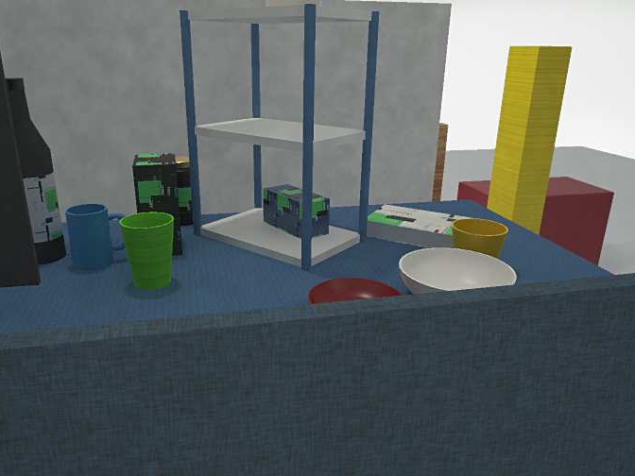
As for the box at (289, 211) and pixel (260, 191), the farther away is pixel (260, 191).
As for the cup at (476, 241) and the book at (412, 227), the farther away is the book.
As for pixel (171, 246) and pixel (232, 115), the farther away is pixel (232, 115).
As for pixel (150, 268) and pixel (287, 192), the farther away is pixel (287, 192).
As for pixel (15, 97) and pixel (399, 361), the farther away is pixel (15, 97).
